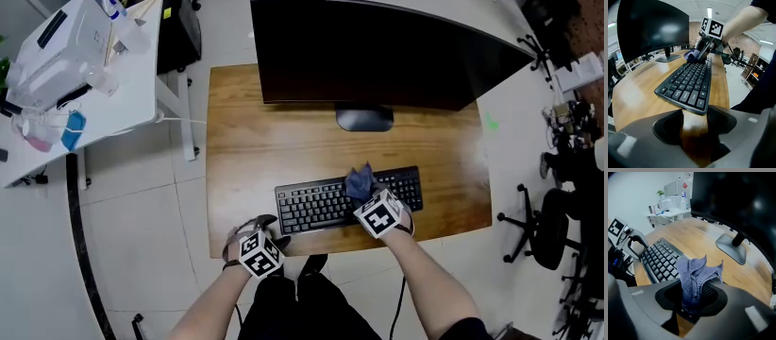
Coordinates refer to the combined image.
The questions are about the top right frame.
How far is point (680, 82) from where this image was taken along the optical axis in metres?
0.146

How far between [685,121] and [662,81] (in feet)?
0.523

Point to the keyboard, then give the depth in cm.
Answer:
(688, 82), 15.0 cm

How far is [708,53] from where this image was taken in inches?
7.70

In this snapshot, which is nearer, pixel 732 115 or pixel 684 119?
pixel 732 115

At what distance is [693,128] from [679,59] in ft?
1.341

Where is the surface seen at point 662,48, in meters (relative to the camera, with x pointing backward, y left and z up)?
(-0.267, 0.205, 0.238)

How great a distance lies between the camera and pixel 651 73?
0.720ft

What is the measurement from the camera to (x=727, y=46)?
17.5 centimetres

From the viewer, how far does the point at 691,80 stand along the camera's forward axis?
155 mm

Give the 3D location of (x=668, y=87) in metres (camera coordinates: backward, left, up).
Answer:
(-0.133, 0.065, -0.009)

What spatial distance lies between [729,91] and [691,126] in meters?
1.382

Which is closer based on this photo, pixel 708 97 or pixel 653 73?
pixel 708 97

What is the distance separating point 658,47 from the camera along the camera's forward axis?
0.239 metres

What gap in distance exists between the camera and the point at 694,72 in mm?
193

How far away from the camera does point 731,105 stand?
2.686 feet

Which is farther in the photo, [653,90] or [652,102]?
[653,90]

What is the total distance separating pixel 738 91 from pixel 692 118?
1639mm
